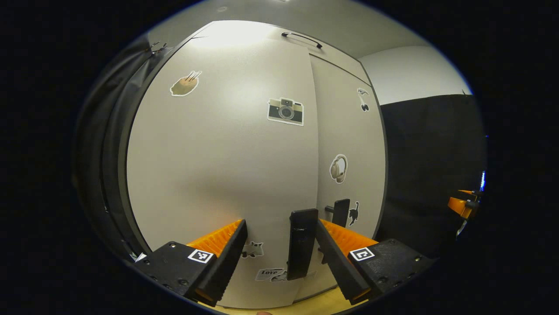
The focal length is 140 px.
Q: The spot at pixel column 257, row 128 — depth, in cm?
A: 14.7
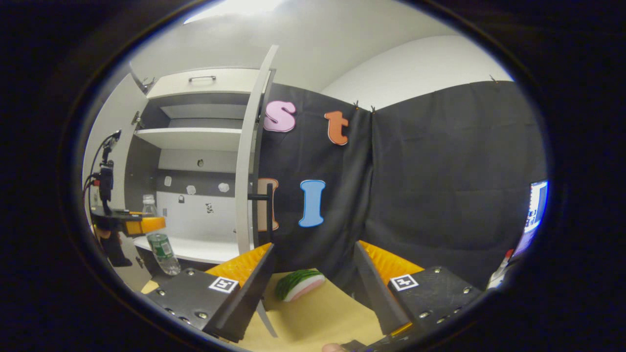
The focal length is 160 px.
Q: The spot at pixel column 424, row 220 — depth, in cm?
A: 67.0
